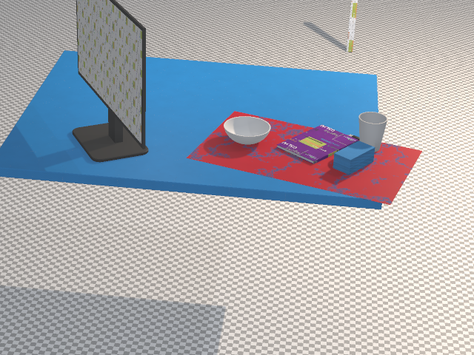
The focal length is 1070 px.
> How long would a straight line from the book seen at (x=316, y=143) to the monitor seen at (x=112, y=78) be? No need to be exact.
The book seen at (x=316, y=143) and the monitor seen at (x=112, y=78) are 0.6m apart.
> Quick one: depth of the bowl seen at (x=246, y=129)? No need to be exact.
The distance between the lens and the bowl seen at (x=246, y=129) is 3.2m.
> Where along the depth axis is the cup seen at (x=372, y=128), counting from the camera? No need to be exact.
The camera is separated from the cup seen at (x=372, y=128) by 3.1m.
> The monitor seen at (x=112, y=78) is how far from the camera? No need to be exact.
From where the picture was taken, the monitor seen at (x=112, y=78) is about 3.0m away.
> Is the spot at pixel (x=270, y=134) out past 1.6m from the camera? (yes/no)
Yes.
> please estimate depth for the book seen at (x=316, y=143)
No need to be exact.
The book seen at (x=316, y=143) is at a depth of 3.1m.
